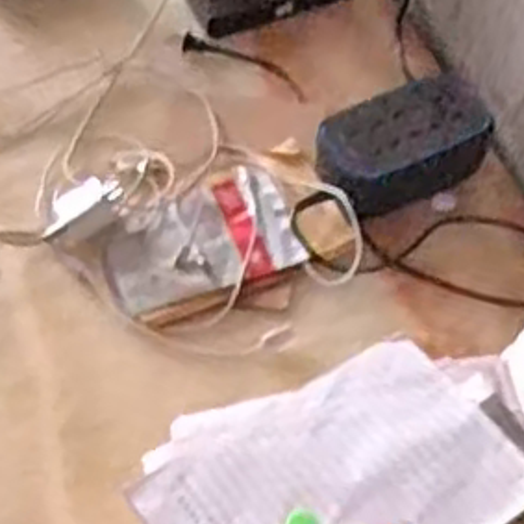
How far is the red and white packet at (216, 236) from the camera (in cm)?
100.2
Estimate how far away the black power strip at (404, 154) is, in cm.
100.4
